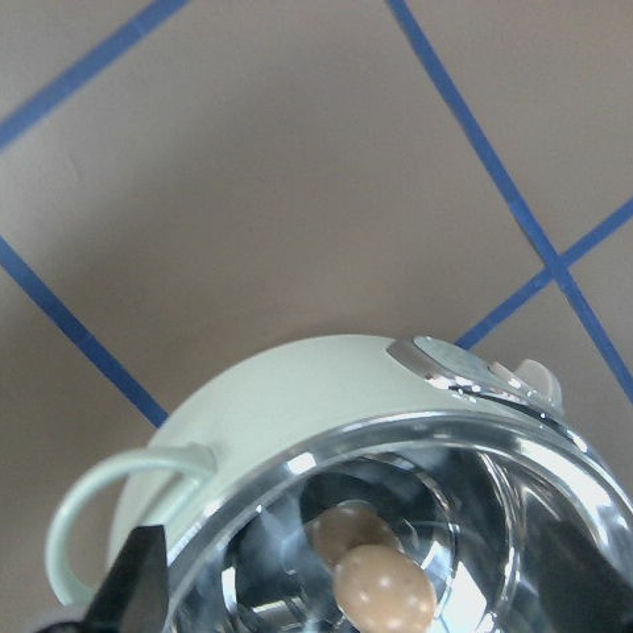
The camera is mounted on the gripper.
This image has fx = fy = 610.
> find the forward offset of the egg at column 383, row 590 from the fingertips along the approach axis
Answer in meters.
Roughly 0.110 m.
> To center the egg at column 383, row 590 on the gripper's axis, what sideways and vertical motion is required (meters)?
0.025 m to the right / 0.078 m down.
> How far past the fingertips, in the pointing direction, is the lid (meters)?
Roughly 0.163 m.
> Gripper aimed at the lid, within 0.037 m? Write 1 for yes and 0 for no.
0
